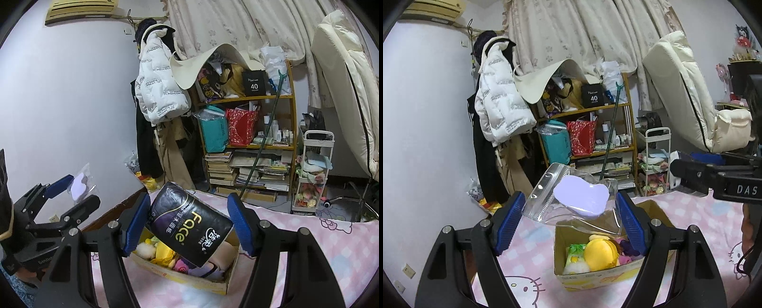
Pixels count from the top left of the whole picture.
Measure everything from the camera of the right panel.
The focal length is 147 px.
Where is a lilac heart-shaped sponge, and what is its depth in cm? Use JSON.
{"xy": [580, 194], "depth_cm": 10.8}
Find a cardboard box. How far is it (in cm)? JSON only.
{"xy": [596, 274], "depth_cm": 18.4}
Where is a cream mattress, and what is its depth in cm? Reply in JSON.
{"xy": [681, 90], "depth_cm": 58.2}
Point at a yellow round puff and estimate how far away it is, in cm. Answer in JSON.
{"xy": [600, 254], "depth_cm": 23.9}
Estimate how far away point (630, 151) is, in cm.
108.4
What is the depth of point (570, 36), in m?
1.026
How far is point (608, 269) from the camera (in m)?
0.178
